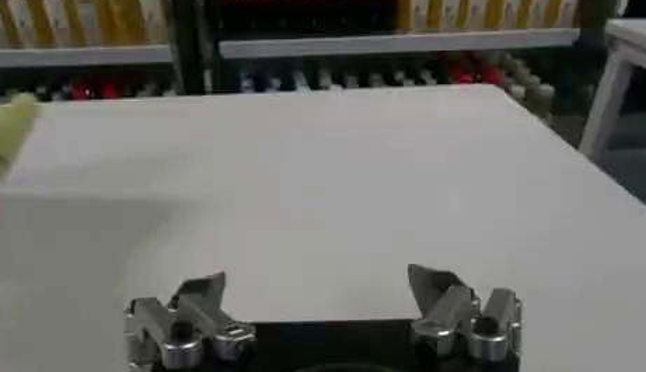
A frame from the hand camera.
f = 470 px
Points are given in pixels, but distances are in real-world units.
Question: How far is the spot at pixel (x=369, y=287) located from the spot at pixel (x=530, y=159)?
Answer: ~272 mm.

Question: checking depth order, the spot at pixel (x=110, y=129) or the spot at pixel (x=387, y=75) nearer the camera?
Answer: The spot at pixel (x=110, y=129).

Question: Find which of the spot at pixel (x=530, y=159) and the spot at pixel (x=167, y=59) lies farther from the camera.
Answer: The spot at pixel (x=167, y=59).

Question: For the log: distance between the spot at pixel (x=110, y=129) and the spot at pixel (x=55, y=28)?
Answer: ~685 mm.

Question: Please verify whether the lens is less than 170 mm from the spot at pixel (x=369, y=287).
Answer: No.

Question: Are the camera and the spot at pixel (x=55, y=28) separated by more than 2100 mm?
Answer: No.

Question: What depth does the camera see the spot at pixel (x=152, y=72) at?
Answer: ~1293 mm.

